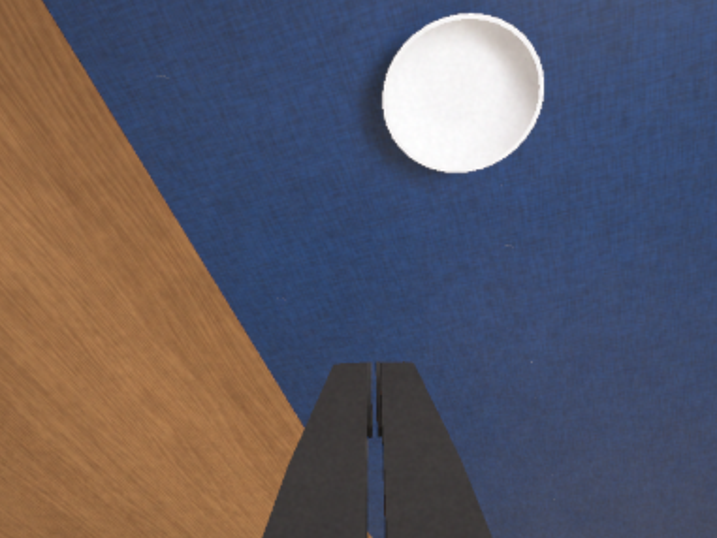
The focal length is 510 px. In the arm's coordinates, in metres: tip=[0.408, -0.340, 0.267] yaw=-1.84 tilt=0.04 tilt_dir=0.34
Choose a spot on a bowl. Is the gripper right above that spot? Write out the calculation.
Bowl: at (463, 93)
Where the gripper would land: (378, 45)
Error right in the picture ≈ 0.064 m
Error up in the picture ≈ -0.033 m
Picture right, in the arm's axes = (cos(yaw), sin(yaw)) = (cos(-1.84), sin(-1.84)) = (-0.266, -0.964)
Picture up, in the arm's axes = (-sin(yaw), cos(yaw)) = (0.964, -0.266)
Move = error right × picture right + error up × picture up = 0.064 × (-0.266, -0.964) + (-0.033) × (0.964, -0.266) = (-0.049, -0.053) m
Target = tip + move = (0.408, -0.340) + (-0.049, -0.053) = (0.359, -0.393) m
Distance to move = √((-0.049)² + (-0.053)²) = 0.072 m
Lined up (within 0.02 m)? 0.072 ≥ 0.02, so no
